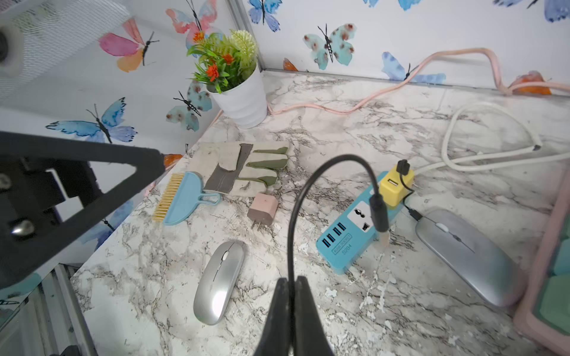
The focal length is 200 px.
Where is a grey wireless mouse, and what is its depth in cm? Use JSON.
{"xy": [485, 267], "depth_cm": 23.4}
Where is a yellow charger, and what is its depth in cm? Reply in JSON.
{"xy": [392, 189], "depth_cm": 24.6}
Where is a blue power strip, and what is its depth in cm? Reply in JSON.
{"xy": [347, 238], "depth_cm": 27.4}
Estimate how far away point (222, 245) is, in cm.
34.1
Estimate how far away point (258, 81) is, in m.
0.445
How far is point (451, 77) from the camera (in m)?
0.414
